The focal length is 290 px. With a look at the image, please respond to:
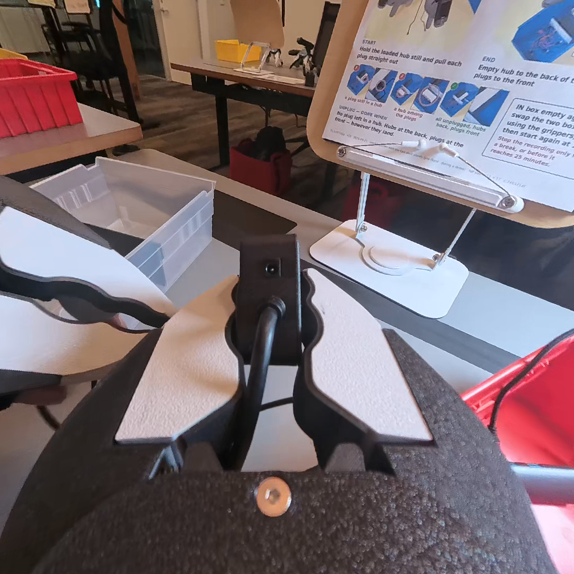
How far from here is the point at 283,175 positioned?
2151mm

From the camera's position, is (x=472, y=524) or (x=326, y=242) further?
(x=326, y=242)

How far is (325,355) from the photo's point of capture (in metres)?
0.083

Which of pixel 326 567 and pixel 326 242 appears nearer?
pixel 326 567

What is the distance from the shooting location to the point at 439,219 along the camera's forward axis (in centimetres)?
206.6

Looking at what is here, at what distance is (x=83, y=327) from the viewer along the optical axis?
11.6 cm

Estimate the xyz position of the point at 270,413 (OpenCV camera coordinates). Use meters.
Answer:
(-0.017, 0.127, 0.281)

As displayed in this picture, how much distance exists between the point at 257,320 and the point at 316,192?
2332mm

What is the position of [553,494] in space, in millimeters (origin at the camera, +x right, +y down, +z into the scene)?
(217, 170, 239)

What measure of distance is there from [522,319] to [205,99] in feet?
16.624

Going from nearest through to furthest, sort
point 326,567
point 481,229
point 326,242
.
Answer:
point 326,567 < point 326,242 < point 481,229

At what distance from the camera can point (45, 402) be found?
121 mm

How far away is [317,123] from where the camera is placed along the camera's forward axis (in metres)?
0.399

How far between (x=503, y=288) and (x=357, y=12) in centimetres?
42.5

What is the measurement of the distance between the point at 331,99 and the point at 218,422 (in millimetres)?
427

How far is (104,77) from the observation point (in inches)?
113.48

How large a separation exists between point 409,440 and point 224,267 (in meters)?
0.403

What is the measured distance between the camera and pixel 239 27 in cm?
177.1

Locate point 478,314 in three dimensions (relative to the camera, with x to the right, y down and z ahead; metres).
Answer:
(0.266, 0.039, 0.413)

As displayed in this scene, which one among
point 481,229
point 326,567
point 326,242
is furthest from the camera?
point 481,229

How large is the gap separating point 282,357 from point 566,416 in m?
0.355

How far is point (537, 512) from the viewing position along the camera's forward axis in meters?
0.241
